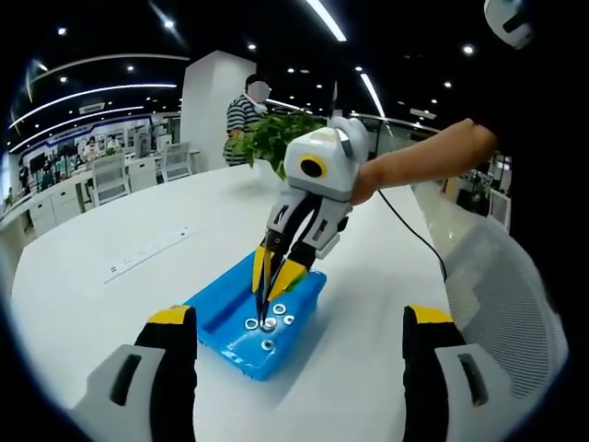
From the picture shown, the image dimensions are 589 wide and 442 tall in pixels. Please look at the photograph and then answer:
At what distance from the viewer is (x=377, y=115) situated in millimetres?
4796

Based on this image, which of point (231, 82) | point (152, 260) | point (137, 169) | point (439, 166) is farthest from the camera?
point (231, 82)

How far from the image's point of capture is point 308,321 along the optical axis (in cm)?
24.6

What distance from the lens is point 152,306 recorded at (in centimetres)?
21.6

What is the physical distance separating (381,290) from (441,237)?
2.72m

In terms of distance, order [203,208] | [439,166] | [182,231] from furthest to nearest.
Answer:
[203,208] > [182,231] > [439,166]

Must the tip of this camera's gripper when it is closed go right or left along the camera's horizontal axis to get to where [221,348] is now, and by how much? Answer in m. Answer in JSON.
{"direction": "left", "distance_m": 0.077}

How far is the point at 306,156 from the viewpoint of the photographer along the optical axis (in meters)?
0.17

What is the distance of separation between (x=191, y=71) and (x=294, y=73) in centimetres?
225.4

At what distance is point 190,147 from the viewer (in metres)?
2.78

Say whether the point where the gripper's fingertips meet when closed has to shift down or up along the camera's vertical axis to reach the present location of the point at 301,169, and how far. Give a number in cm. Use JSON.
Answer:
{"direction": "up", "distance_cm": 11.1}

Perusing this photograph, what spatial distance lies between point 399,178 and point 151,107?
5.95 m

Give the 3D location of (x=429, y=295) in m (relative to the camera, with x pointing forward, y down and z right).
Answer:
(0.288, 0.138, 0.248)

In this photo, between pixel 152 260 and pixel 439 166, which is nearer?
pixel 439 166

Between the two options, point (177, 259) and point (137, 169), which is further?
point (137, 169)

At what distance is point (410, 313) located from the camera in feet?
0.28

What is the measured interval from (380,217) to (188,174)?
2.71 meters

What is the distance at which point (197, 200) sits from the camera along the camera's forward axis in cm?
63.9

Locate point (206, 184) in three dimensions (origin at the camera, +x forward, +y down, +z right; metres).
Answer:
(0.831, -0.176, -0.432)

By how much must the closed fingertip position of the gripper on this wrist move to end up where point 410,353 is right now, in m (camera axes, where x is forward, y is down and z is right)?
(-0.051, 0.003, 0.050)

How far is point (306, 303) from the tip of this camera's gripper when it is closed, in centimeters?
11.3

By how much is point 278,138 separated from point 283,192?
0.47 metres

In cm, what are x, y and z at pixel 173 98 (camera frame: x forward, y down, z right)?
(349.0, -317.9, -323.0)

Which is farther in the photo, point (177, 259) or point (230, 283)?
point (177, 259)

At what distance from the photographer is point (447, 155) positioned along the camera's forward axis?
20.8 cm

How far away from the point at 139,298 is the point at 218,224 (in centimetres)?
29.6

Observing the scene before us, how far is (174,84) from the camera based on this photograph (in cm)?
303.2
